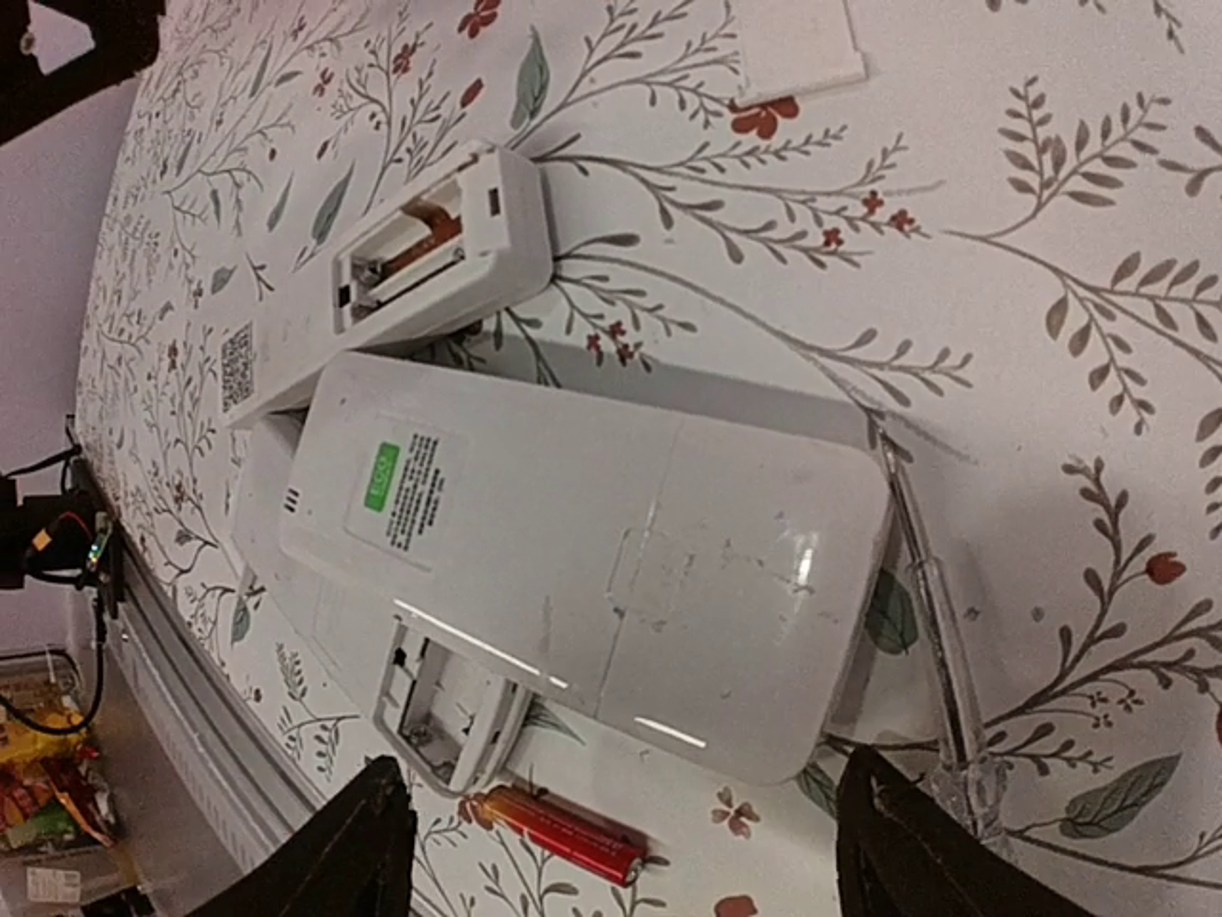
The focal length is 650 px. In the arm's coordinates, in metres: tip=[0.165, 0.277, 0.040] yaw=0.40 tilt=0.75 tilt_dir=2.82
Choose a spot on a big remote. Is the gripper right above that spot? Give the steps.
Big remote: pixel (592, 535)
Spot straight below the gripper: (719, 720)
Error right in the picture ≈ -0.011 m
Error up in the picture ≈ 0.040 m
Picture right, in the arm's axes = (cos(yaw), sin(yaw)) = (cos(0.40), sin(0.40)) = (0.921, 0.389)
Picture up, in the arm's axes = (-sin(yaw), cos(yaw)) = (-0.389, 0.921)
Move = error right * picture right + error up * picture up = -0.011 * (0.921, 0.389) + 0.040 * (-0.389, 0.921) = (-0.026, 0.033) m
Target = tip + move = (0.165, 0.277) + (-0.026, 0.033) = (0.139, 0.310) m
Length of the move = sqrt((-0.026)^2 + 0.033^2) = 0.042 m
Lined up (within 0.02 m)? 0.042 >= 0.02, so no
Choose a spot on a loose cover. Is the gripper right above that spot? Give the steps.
Loose cover: pixel (804, 48)
Spot straight below the gripper: (719, 720)
Error right in the picture ≈ 0.027 m
Error up in the picture ≈ 0.132 m
Picture right, in the arm's axes = (cos(yaw), sin(yaw)) = (cos(0.40), sin(0.40)) = (0.921, 0.389)
Picture up, in the arm's axes = (-sin(yaw), cos(yaw)) = (-0.389, 0.921)
Move = error right * picture right + error up * picture up = 0.027 * (0.921, 0.389) + 0.132 * (-0.389, 0.921) = (-0.026, 0.132) m
Target = tip + move = (0.165, 0.277) + (-0.026, 0.132) = (0.139, 0.409) m
Length of the move = sqrt((-0.026)^2 + 0.132^2) = 0.135 m
Lined up (within 0.02 m)? 0.135 >= 0.02, so no
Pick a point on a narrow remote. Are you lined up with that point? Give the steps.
Narrow remote: pixel (409, 256)
Spot straight below the gripper: (719, 720)
Error right in the picture ≈ -0.079 m
Error up in the picture ≈ 0.107 m
Picture right, in the arm's axes = (cos(yaw), sin(yaw)) = (cos(0.40), sin(0.40)) = (0.921, 0.389)
Picture up, in the arm's axes = (-sin(yaw), cos(yaw)) = (-0.389, 0.921)
Move = error right * picture right + error up * picture up = -0.079 * (0.921, 0.389) + 0.107 * (-0.389, 0.921) = (-0.114, 0.068) m
Target = tip + move = (0.165, 0.277) + (-0.114, 0.068) = (0.051, 0.345) m
Length of the move = sqrt((-0.114)^2 + 0.068^2) = 0.133 m
Lined up (within 0.02 m)? 0.133 >= 0.02, so no
